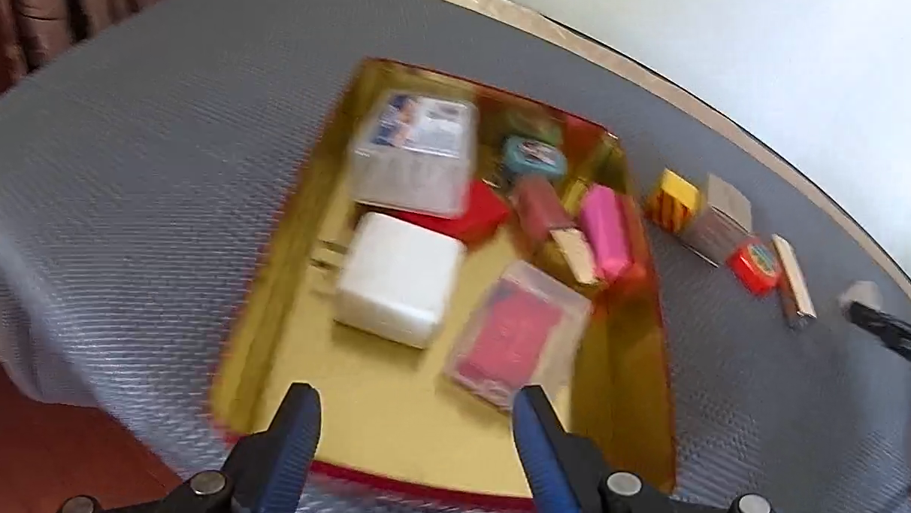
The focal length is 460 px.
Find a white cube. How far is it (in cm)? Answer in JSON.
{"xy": [400, 268], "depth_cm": 20.3}
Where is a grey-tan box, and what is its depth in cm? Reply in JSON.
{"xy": [721, 223], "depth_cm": 27.1}
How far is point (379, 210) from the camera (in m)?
0.247
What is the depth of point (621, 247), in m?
0.237
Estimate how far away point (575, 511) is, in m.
0.070
